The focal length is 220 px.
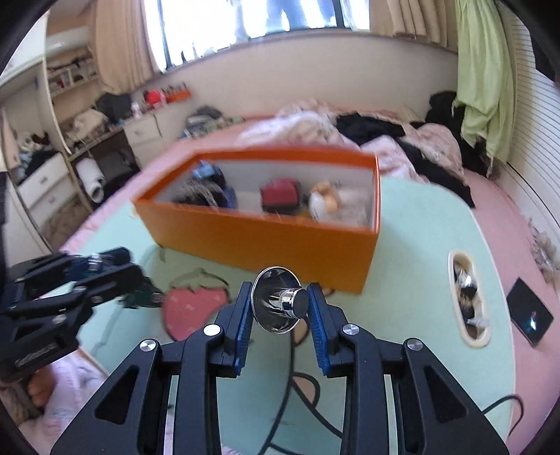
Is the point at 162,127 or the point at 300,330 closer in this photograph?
the point at 300,330

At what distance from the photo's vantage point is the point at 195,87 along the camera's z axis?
1.108m

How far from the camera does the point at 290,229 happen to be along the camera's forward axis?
5.48 inches

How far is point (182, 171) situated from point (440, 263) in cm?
32.2

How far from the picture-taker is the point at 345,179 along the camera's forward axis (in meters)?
0.228

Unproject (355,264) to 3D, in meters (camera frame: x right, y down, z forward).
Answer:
(0.050, 0.020, 0.141)

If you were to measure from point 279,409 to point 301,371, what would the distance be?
0.107ft

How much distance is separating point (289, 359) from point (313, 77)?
132.0 centimetres

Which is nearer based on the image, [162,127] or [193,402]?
[193,402]

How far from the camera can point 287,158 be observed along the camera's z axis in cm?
23.7

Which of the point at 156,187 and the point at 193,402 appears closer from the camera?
the point at 193,402

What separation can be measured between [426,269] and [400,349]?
144 mm

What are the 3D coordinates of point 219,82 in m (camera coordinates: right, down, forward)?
(-0.402, -0.976, 1.077)

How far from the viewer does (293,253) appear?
156 millimetres

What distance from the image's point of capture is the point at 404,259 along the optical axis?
0.185m

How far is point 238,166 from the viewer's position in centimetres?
26.2

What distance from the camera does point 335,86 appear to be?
3.275 feet

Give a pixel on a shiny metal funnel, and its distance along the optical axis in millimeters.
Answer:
(278, 303), 107 millimeters
